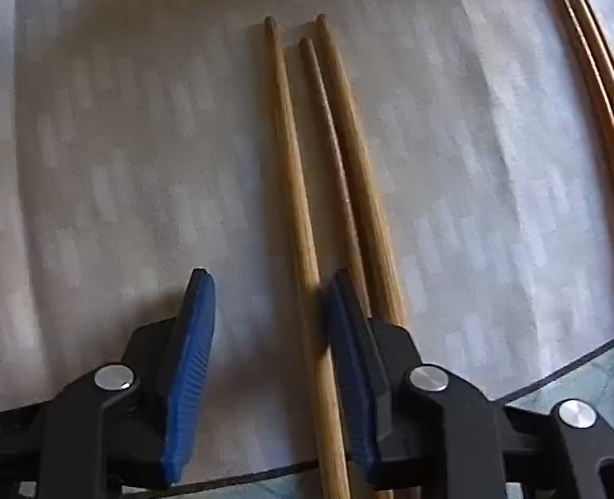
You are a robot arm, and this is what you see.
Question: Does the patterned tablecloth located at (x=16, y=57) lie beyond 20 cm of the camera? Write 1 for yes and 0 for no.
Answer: 0

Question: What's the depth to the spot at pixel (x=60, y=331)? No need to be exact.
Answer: ~13 cm

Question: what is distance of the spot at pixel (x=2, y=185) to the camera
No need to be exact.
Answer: ~13 cm

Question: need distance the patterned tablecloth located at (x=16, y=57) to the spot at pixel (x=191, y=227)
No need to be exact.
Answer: ~8 cm

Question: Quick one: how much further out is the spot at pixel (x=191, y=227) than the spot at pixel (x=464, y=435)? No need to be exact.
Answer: ~6 cm

